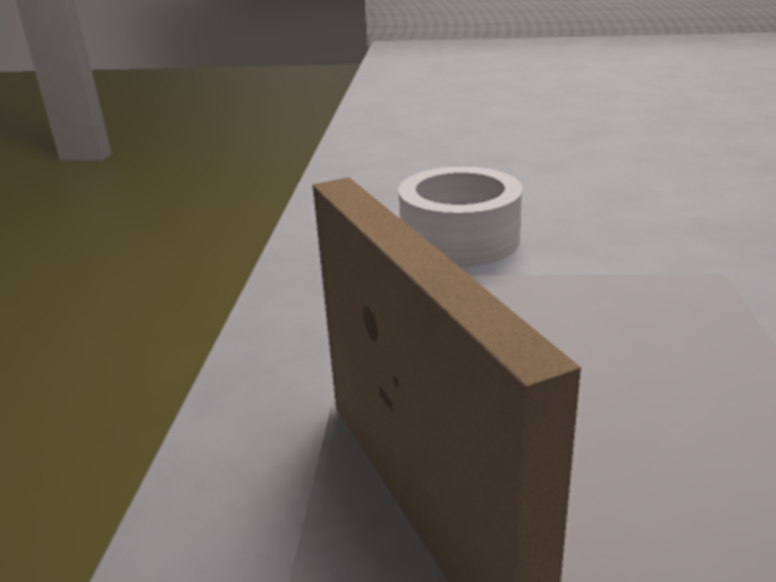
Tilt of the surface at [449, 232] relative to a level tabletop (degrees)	90
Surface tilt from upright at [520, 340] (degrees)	90
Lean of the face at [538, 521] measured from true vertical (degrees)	0
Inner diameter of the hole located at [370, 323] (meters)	0.017
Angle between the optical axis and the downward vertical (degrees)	61
